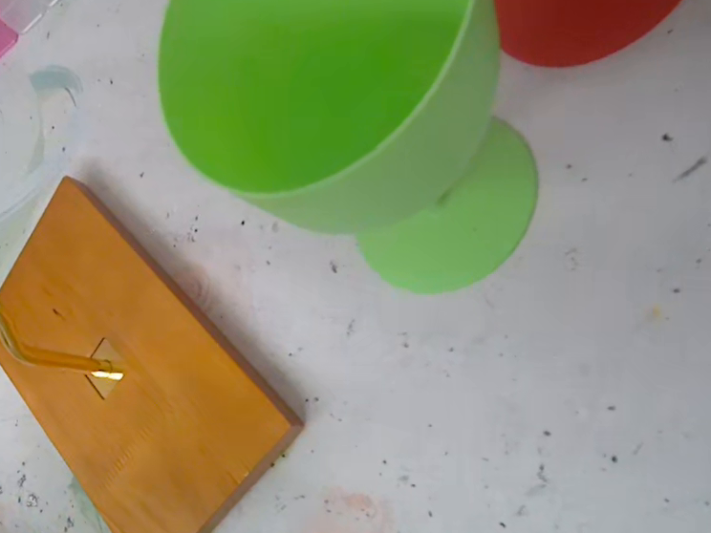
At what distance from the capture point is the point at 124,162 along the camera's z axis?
401 millimetres

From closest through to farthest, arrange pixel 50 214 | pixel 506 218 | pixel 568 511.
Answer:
pixel 568 511 < pixel 506 218 < pixel 50 214

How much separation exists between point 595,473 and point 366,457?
0.089 metres

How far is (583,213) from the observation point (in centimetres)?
31.7

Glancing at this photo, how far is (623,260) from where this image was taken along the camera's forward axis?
1.014ft

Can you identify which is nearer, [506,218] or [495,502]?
[495,502]

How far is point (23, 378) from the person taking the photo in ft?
1.235

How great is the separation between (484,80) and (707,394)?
0.530 feet

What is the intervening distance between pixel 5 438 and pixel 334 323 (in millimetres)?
249

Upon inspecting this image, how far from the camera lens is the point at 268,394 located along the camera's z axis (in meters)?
0.325

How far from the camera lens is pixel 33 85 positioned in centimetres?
43.9

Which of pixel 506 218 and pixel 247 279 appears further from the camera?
pixel 247 279

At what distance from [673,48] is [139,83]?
10.15 inches

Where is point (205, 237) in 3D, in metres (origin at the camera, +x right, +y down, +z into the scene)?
(-0.084, -0.017, 0.372)

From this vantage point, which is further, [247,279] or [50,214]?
[50,214]

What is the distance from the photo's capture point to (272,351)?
0.347 m

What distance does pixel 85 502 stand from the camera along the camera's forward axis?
368mm

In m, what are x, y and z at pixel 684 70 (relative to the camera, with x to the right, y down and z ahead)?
(0.111, -0.062, 0.317)

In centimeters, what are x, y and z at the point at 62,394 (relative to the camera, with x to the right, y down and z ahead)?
(-17.4, 6.9, 36.2)

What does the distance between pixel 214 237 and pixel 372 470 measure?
5.79 inches

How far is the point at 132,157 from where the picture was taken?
0.399m

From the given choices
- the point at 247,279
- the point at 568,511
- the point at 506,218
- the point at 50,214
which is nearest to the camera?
the point at 568,511

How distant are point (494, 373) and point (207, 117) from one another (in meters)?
0.172
